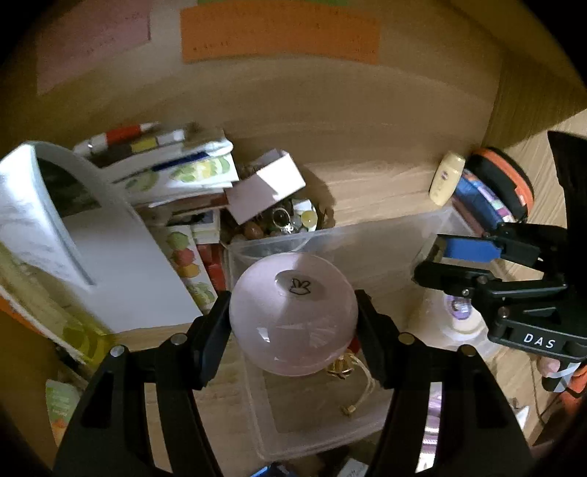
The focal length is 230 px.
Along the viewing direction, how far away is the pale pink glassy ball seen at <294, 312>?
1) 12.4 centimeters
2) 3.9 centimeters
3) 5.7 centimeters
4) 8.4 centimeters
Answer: 4
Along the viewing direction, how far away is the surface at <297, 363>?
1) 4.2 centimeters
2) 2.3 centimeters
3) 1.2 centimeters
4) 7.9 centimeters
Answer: 4
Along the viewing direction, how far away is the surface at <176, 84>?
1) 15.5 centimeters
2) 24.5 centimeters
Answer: 1
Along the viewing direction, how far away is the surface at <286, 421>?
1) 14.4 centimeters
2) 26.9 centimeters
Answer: 1
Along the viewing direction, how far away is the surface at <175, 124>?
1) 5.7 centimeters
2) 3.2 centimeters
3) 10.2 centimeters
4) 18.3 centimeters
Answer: 4
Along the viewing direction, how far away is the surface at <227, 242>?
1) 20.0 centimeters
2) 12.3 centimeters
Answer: 1
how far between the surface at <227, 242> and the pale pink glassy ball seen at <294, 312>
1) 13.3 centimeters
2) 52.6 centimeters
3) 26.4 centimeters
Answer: 1
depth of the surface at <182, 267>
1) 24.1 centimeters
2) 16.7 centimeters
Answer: 2
